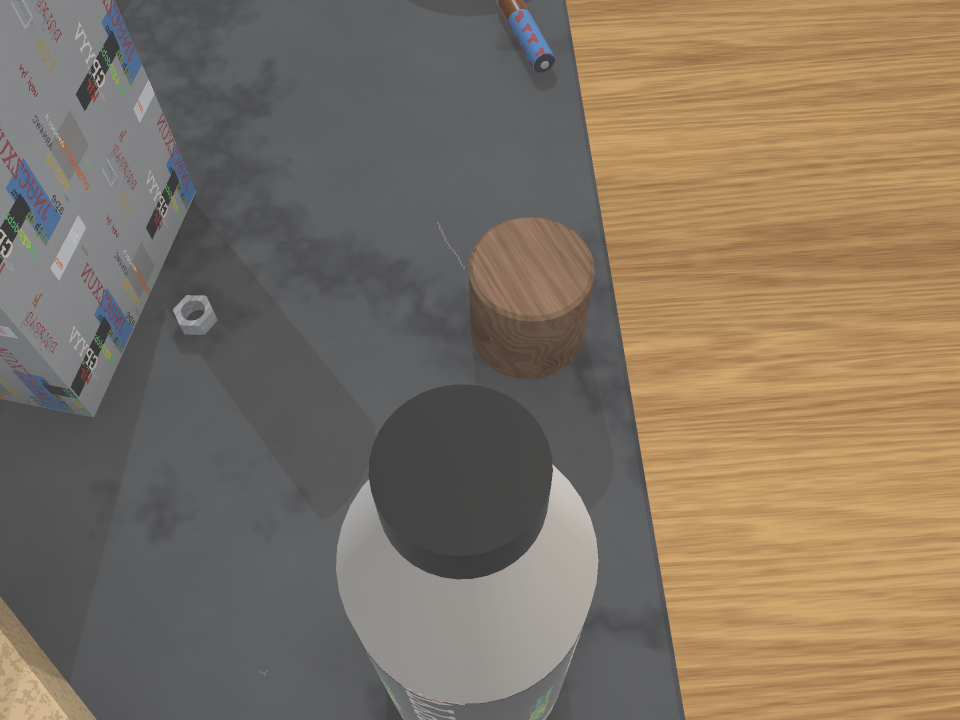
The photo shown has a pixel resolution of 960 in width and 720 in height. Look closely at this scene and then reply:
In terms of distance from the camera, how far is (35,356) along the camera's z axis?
293mm

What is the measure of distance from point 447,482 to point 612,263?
3.956 feet

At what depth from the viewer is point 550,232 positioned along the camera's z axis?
315mm

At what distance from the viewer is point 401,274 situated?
0.36 m

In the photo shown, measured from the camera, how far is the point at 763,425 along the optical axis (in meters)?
1.21

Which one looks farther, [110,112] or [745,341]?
[745,341]

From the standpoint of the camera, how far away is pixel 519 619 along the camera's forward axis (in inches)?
6.83

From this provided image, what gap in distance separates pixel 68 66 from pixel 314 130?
0.417 ft

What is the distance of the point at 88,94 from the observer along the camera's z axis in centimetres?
29.1

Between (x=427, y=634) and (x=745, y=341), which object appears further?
(x=745, y=341)

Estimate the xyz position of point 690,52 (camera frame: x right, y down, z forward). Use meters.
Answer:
(0.340, -0.497, 1.531)

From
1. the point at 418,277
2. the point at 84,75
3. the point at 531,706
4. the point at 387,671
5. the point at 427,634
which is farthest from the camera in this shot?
the point at 418,277

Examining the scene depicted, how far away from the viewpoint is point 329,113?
39.8cm

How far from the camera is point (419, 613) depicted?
0.17 meters

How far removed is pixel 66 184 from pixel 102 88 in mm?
34

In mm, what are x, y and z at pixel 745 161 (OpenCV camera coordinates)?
(398, -297, 1420)

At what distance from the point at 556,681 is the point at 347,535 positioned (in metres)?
0.07
